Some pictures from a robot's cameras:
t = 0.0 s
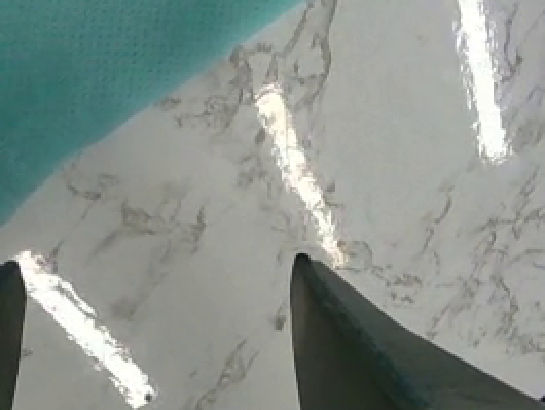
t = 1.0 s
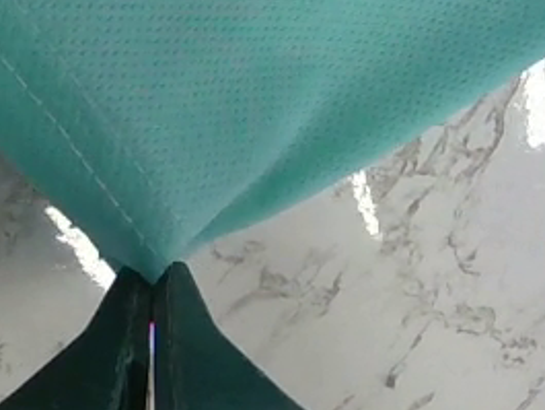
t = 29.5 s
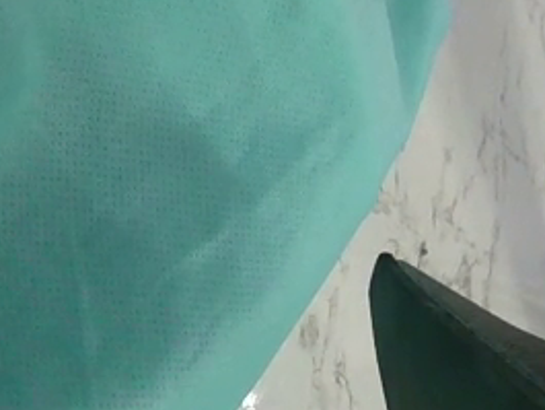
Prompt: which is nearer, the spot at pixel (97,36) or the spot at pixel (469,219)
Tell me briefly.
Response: The spot at pixel (97,36) sits closer.

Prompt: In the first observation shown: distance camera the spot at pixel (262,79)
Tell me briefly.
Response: Looks like 0.189 metres.

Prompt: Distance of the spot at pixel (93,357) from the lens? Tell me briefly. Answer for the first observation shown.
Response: I'd estimate 0.214 metres.

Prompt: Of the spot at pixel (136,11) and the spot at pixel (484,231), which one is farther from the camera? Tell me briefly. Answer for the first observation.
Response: The spot at pixel (484,231), it's more distant.

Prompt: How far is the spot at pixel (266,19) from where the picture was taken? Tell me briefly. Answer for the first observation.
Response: The camera is 0.171 metres from the spot at pixel (266,19).

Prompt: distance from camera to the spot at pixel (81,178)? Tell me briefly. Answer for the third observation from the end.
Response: It's roughly 0.177 metres from the lens.

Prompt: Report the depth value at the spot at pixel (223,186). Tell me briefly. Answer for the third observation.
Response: 0.167 metres from the camera.

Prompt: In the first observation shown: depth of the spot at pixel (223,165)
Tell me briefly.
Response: The camera is 0.198 metres from the spot at pixel (223,165).

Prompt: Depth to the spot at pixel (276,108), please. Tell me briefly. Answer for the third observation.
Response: Roughly 0.174 metres.

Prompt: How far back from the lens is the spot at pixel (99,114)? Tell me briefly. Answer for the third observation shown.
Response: The spot at pixel (99,114) sits about 0.149 metres away.

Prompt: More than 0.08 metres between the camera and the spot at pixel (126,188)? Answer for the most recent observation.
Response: Yes

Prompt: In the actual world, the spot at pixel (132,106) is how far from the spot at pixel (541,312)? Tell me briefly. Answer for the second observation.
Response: Best guess: 0.167 metres.

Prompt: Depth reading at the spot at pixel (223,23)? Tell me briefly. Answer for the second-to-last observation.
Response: Its depth is about 0.128 metres.

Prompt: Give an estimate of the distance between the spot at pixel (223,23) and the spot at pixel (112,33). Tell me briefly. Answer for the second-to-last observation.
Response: About 0.019 metres, straight-line.

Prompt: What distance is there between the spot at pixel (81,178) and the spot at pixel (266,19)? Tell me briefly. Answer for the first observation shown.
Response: Around 0.053 metres, point to point.

